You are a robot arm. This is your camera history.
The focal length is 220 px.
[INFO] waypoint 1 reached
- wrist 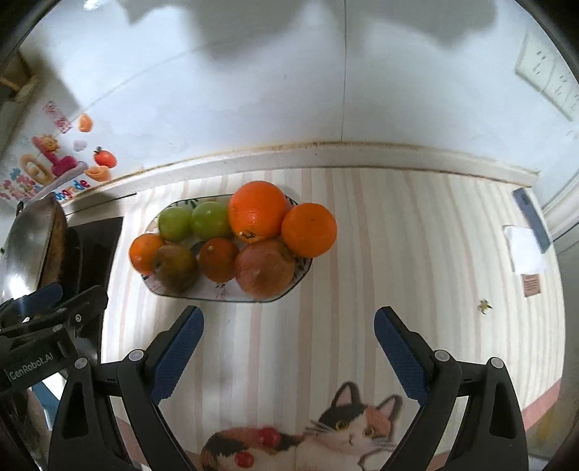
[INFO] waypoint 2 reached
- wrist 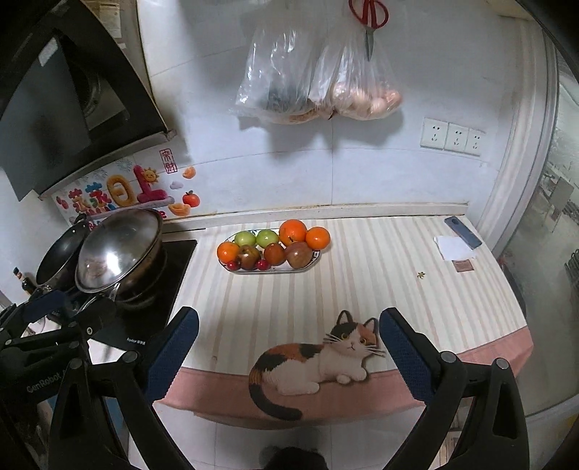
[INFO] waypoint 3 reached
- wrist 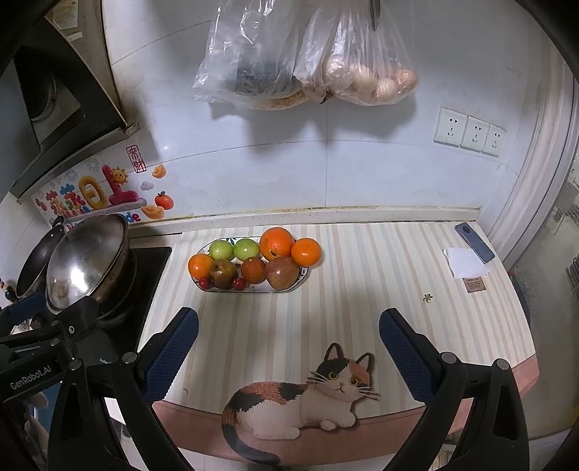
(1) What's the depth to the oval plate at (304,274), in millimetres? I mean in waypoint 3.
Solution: 464 millimeters
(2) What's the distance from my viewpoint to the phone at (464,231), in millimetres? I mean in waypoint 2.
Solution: 594 millimeters
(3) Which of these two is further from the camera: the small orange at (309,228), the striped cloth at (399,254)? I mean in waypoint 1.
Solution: the striped cloth
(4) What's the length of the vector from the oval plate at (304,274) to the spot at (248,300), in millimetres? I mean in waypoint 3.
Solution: 132 millimeters
